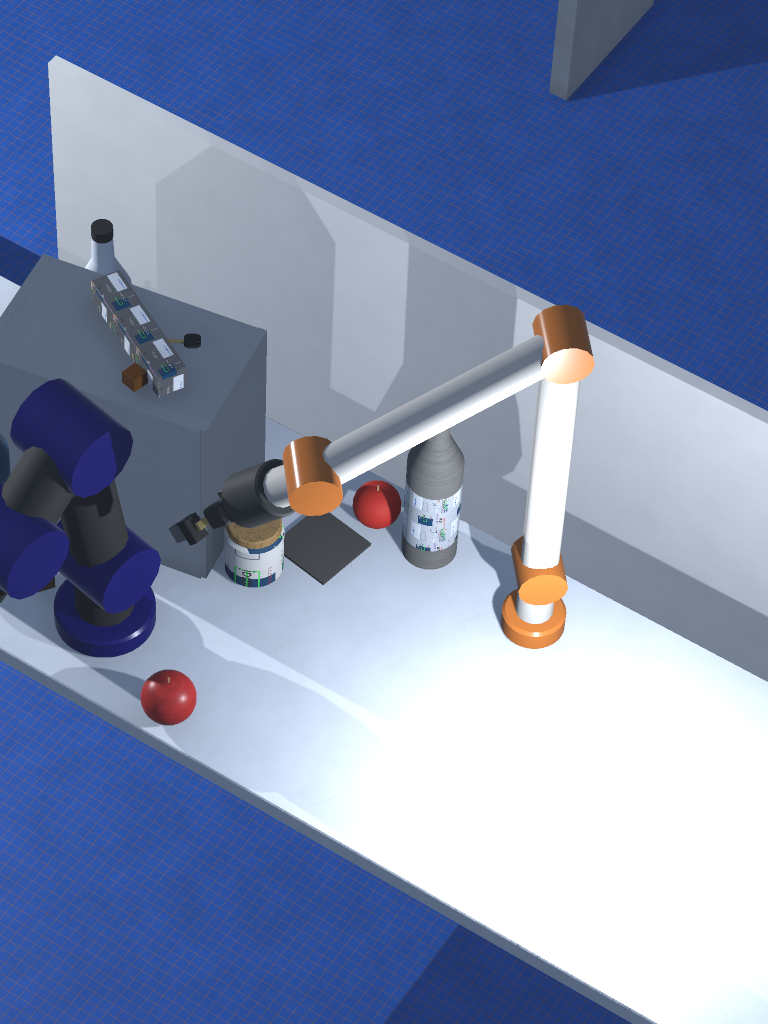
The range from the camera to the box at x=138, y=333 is 4.38 m.
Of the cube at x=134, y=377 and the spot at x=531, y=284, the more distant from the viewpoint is the spot at x=531, y=284.
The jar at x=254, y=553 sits 4.50 m from the camera.
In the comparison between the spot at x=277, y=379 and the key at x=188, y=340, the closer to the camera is the key at x=188, y=340.
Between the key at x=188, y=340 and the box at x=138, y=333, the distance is 0.08 m.
